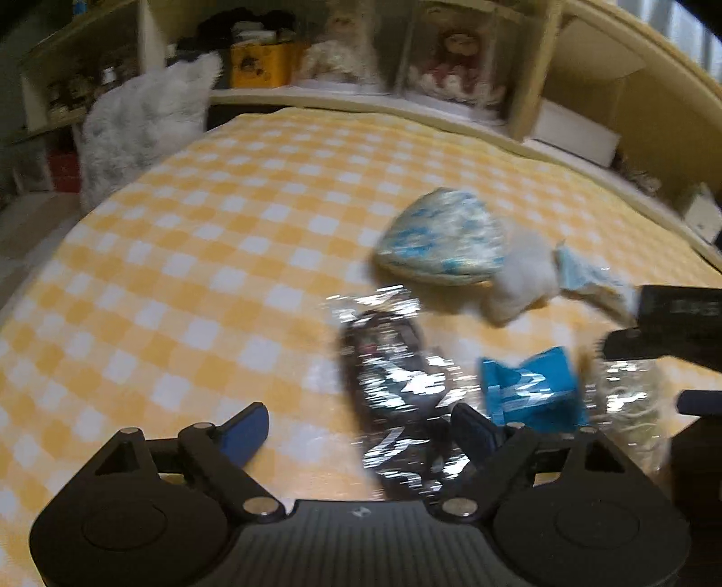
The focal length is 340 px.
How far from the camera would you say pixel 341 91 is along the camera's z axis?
462 millimetres

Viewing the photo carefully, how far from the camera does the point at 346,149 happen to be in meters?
0.335

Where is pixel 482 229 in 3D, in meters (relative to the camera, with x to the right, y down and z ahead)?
(0.081, -0.067, 0.207)

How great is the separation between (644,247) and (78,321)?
1.998 feet

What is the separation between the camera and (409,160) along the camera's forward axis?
1.110 ft

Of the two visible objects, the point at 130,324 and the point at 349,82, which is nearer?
the point at 130,324

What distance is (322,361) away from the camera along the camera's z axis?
184 millimetres

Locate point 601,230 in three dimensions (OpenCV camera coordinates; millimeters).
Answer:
(296, -121, 322)

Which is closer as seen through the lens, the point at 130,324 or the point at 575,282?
the point at 130,324

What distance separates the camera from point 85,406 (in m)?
0.139

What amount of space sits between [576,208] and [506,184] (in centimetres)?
9.7

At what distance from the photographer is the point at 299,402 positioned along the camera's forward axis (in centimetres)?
16.9

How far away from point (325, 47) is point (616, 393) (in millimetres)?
607

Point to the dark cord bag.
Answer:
(397,397)

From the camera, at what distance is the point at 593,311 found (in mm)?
242

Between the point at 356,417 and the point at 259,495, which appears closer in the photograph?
the point at 259,495

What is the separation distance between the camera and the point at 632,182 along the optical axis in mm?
442

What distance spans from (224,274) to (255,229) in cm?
5.1
